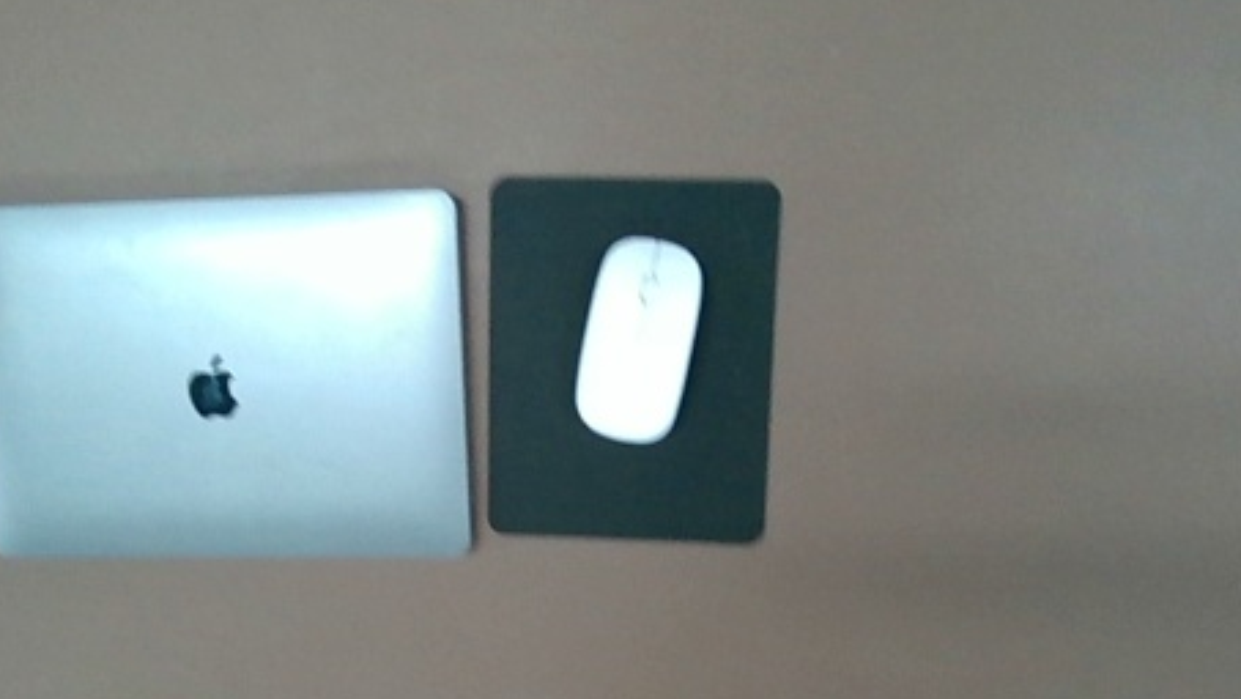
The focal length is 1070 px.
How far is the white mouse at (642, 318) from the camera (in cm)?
60.1
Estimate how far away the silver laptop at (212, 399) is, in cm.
64.0
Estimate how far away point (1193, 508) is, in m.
0.603
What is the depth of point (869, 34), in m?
0.575
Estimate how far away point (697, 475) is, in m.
0.623
